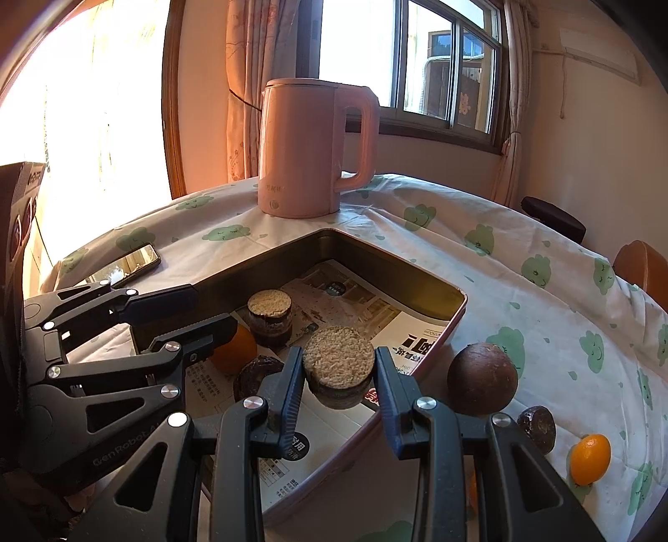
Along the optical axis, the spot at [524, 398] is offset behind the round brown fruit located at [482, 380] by 2.1 cm.
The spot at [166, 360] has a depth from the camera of 8.8 cm.
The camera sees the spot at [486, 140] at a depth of 159.6 cm.
